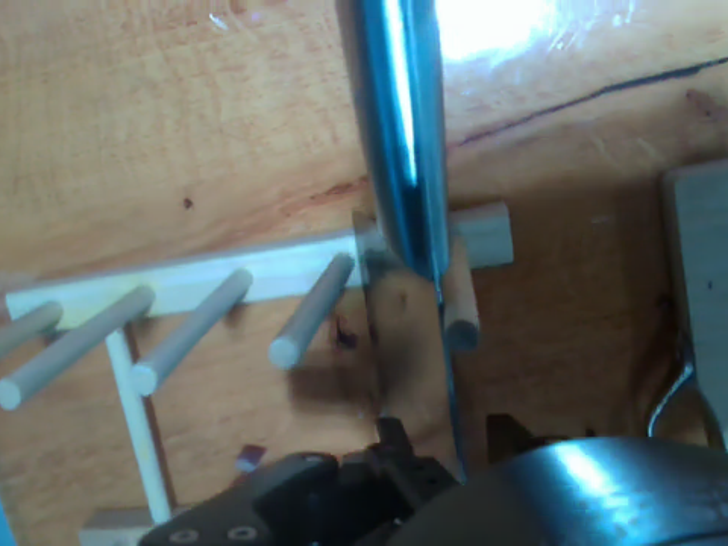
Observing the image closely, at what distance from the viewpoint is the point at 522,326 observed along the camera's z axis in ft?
0.928

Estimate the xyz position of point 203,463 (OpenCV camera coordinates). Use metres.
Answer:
(-0.075, 0.089, 0.318)

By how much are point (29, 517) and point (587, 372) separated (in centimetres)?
27.8

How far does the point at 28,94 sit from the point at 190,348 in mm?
153

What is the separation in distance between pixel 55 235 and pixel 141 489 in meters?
0.127

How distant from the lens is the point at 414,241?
0.595 feet

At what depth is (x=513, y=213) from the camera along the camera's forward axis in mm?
272

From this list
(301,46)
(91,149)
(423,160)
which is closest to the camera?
(423,160)

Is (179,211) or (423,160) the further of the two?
(179,211)

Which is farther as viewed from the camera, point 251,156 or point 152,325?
point 152,325

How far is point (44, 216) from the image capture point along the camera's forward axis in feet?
0.972

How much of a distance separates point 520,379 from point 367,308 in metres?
0.070

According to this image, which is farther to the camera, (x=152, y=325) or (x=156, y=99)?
(x=152, y=325)

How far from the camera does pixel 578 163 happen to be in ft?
0.868

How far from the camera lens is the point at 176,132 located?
0.917 ft

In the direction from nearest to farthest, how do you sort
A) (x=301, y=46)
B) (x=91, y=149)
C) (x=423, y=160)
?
(x=423, y=160) < (x=301, y=46) < (x=91, y=149)

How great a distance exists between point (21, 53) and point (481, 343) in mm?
225

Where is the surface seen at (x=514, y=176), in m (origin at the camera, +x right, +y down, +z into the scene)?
(0.058, -0.037, 0.268)

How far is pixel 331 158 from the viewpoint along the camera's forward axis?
10.83 inches

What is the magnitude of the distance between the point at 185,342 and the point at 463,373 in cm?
13.1

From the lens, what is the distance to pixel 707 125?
256 mm

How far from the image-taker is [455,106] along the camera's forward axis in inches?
10.42

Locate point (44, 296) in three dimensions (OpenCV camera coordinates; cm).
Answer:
(-13.8, 1.0, 29.1)
